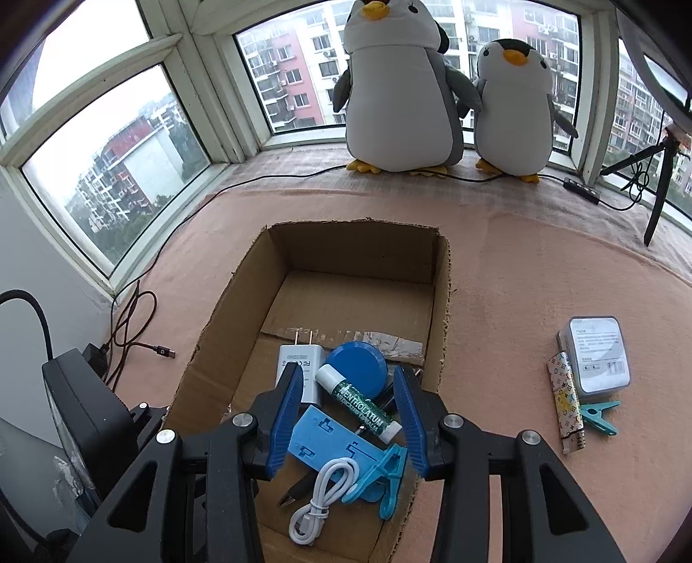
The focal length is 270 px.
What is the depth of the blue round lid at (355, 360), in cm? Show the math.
Real span ≈ 4.5 cm
Opposite edges: (339, 346), (385, 384)
Apparent span = √((385 − 339)² + (384 − 346)²) = 60 px
Depth = focal length × real span ÷ apparent span = 270 × 4.5 ÷ 60 = 20.2 cm
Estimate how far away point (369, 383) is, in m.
0.185
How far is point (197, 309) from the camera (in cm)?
29.1
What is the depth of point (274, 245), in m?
0.254
